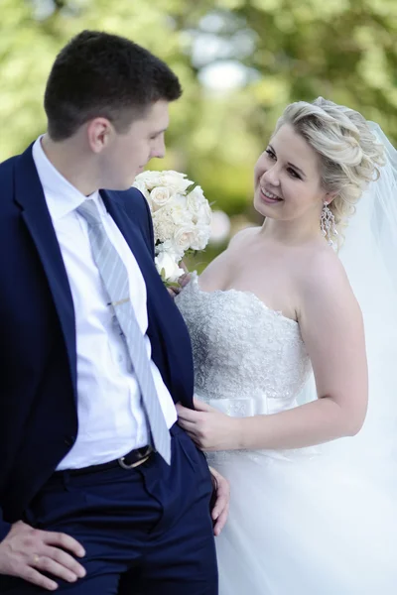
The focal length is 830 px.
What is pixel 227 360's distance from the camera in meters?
3.15

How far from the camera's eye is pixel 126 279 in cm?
231

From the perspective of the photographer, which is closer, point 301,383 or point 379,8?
point 301,383

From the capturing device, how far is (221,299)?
3.18 m

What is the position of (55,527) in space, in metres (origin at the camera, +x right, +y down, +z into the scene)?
(-0.38, 0.61, 2.22)

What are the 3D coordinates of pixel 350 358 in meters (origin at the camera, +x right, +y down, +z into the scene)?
(0.54, 0.21, 2.91)

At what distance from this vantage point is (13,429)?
2125mm

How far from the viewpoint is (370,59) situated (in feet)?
25.4

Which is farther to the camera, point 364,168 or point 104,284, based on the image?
point 364,168

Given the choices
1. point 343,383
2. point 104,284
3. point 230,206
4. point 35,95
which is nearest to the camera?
point 104,284

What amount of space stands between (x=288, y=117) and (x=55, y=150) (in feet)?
3.89

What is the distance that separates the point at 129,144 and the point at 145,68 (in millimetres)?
210

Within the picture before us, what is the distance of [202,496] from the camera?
255cm

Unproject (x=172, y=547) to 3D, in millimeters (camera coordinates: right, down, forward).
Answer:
(-76, 726, 2400)

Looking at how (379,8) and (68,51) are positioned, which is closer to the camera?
(68,51)

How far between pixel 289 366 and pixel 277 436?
31 cm

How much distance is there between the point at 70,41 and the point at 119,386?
95cm

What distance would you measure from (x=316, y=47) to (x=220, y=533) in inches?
242

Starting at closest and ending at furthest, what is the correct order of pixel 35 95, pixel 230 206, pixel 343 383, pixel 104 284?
pixel 104 284 → pixel 343 383 → pixel 35 95 → pixel 230 206

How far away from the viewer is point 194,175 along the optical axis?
812 cm

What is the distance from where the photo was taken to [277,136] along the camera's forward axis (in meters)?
3.19

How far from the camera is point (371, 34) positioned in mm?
7781

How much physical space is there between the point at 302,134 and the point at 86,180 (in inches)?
44.1
